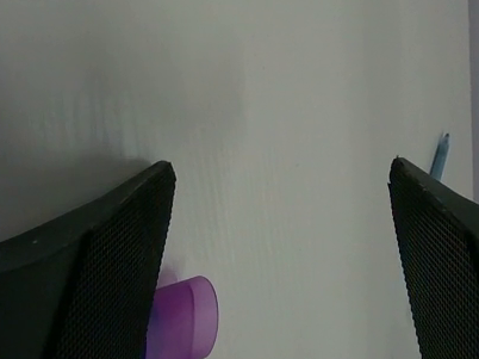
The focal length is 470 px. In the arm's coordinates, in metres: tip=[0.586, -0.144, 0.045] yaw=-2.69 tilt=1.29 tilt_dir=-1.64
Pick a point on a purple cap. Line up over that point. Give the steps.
Purple cap: pixel (180, 327)
Where the gripper would land: (196, 170)
Gap right in the image ~ -0.020 m
Gap up in the image ~ -0.047 m
Image right, in the arm's axes = (cos(yaw), sin(yaw)) = (cos(-2.69), sin(-2.69)) = (-0.900, -0.436)
Image up, in the arm's axes = (-sin(yaw), cos(yaw)) = (0.436, -0.900)
Move = gap right * image right + gap up * image up = -0.020 * (-0.900, -0.436) + (-0.047) * (0.436, -0.900) = (-0.002, 0.051) m
New position = tip + move = (0.586, -0.144) + (-0.002, 0.051) = (0.584, -0.093) m
Distance to move = sqrt((-0.002)**2 + 0.051**2) = 0.051 m
Lined up before moving (within 0.02 m)? 0.051 >= 0.02, so no
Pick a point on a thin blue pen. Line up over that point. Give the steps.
Thin blue pen: pixel (440, 155)
Where the gripper would land: (196, 170)
Gap right in the image ~ 0.417 m
Gap up in the image ~ 0.009 m
Image right, in the arm's axes = (cos(yaw), sin(yaw)) = (cos(-2.69), sin(-2.69)) = (-0.900, -0.436)
Image up, in the arm's axes = (-sin(yaw), cos(yaw)) = (0.436, -0.900)
Move = gap right * image right + gap up * image up = 0.417 * (-0.900, -0.436) + 0.009 * (0.436, -0.900) = (-0.371, -0.190) m
New position = tip + move = (0.586, -0.144) + (-0.371, -0.190) = (0.215, -0.334) m
Distance to move = sqrt((-0.371)**2 + (-0.190)**2) = 0.417 m
Lined up before moving (within 0.02 m)? 0.417 >= 0.02, so no
